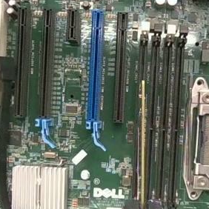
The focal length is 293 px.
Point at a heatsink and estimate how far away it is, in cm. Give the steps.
Pixel: (39, 191)
Opposite edges: (12, 191), (67, 191)
Span in pixels = 67 - 12 = 55 px
Real span: about 4.5 cm
Depth = focal length * real span / span in pixels = 293 * 4.5 / 55 = 24.0 cm
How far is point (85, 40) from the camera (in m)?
0.245
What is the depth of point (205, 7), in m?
0.243
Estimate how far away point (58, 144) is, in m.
0.248
